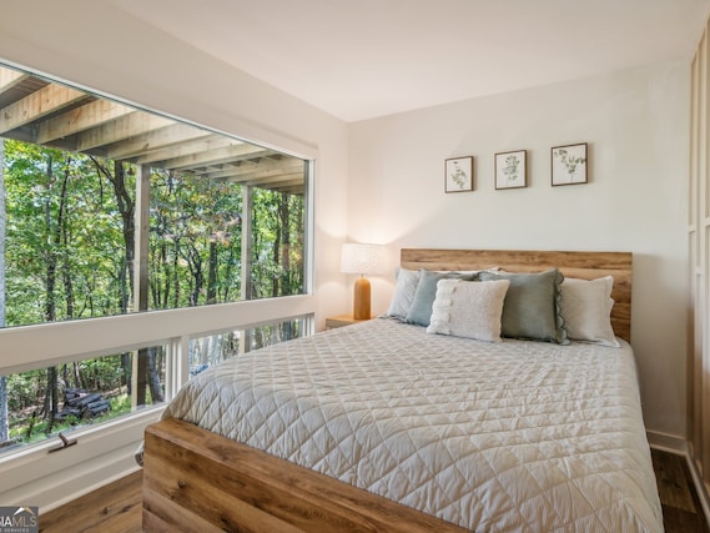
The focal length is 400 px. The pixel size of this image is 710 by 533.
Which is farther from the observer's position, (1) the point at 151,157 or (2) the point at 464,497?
(1) the point at 151,157

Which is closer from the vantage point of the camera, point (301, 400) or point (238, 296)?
point (301, 400)

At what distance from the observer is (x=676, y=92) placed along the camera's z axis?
8.06 ft

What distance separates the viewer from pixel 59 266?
77.3 inches

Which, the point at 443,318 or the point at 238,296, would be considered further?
the point at 238,296

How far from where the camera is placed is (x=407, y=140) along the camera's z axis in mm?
3481

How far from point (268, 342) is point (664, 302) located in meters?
2.72

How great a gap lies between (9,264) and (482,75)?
114 inches

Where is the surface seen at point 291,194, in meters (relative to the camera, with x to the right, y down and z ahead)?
(-0.53, -0.61, 3.38)

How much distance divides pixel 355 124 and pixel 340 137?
0.66ft

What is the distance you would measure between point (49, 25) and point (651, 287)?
11.7ft

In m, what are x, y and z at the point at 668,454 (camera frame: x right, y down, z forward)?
(1.91, 1.15, 2.44)

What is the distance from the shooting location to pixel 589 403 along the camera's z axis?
1.33m

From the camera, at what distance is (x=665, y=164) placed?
97.7 inches

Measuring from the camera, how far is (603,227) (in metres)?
2.66

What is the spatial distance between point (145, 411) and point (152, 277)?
0.79 metres

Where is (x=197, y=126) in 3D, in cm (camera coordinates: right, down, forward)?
(-100, -89, 258)

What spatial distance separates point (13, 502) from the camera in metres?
1.78

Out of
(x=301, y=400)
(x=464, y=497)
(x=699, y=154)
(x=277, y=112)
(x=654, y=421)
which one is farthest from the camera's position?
(x=277, y=112)

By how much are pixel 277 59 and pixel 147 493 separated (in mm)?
2476

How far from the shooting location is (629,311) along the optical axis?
8.38 feet

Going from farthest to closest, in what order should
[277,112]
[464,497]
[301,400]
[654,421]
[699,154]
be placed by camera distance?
[277,112]
[654,421]
[699,154]
[301,400]
[464,497]

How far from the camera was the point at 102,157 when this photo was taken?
6.99 ft
